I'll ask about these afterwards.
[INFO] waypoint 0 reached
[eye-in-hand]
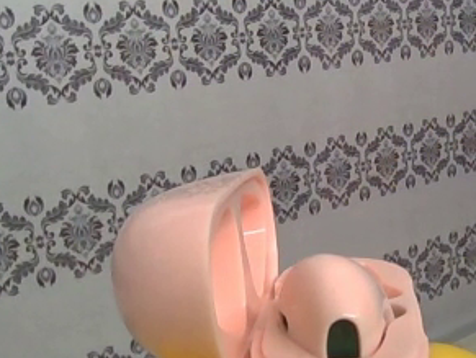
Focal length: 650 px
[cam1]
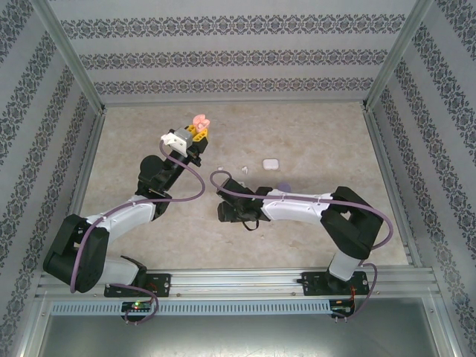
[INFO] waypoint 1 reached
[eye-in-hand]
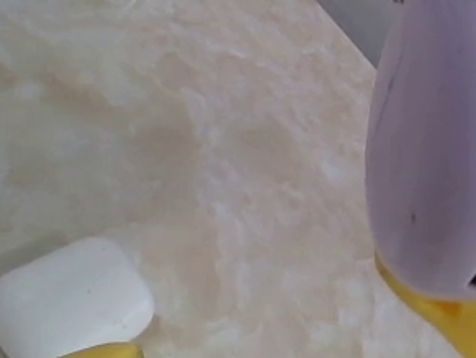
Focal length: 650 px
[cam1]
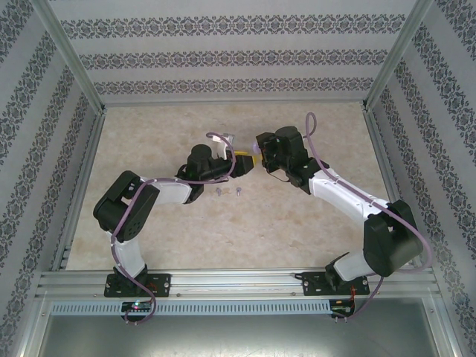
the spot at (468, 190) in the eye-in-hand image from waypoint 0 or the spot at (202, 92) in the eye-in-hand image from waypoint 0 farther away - The spot at (468, 190) in the eye-in-hand image from waypoint 0.
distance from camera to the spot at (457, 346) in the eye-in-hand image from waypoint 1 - 10.5 cm.
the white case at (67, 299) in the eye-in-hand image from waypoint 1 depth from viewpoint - 24.3 cm.
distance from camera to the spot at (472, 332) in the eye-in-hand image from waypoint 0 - 71.4 cm.
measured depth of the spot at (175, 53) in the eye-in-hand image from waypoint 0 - 52.0 cm.
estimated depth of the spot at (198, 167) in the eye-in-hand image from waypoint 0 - 54.7 cm.
